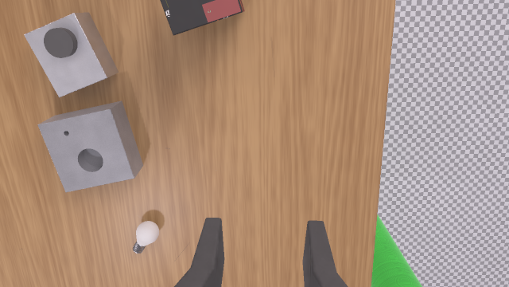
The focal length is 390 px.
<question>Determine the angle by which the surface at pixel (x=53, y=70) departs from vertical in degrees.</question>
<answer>90</answer>
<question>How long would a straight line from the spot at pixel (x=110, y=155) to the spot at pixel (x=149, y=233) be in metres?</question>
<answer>0.100</answer>
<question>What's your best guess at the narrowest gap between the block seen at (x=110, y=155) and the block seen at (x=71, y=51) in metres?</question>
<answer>0.020</answer>
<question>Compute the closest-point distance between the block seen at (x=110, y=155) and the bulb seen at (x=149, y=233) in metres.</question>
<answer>0.061</answer>
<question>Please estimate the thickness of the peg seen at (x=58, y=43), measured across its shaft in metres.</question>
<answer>0.025</answer>
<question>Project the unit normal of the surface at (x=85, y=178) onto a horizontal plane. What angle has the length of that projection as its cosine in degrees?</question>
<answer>90</answer>
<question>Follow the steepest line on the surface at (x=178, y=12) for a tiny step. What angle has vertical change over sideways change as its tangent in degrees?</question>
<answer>0</answer>
